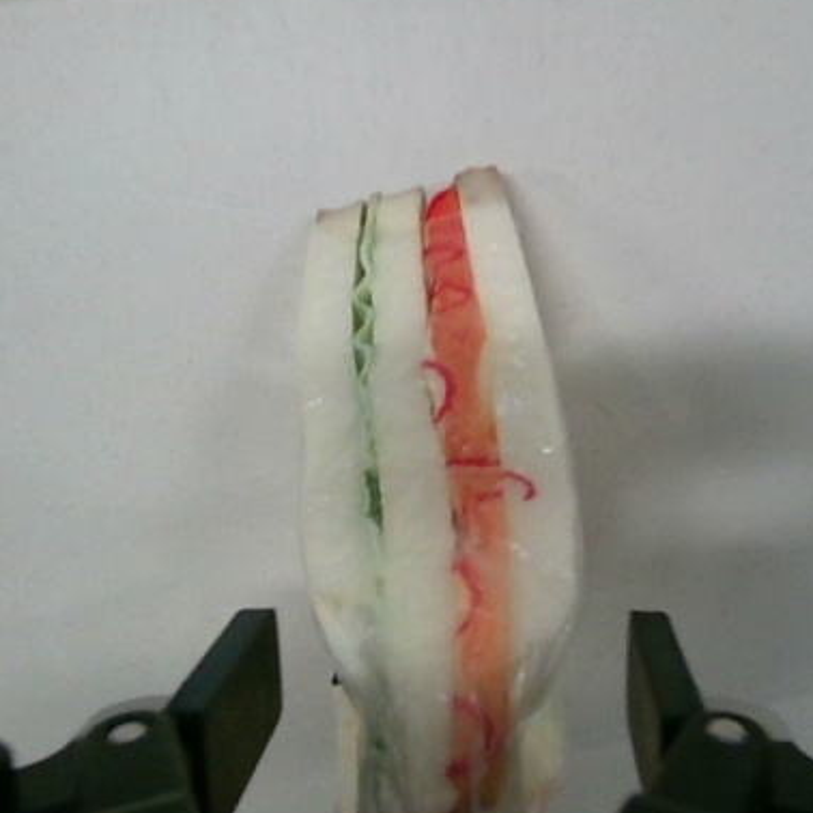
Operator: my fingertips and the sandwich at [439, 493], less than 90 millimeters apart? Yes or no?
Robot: yes
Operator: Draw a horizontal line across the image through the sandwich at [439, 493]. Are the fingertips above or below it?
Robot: below
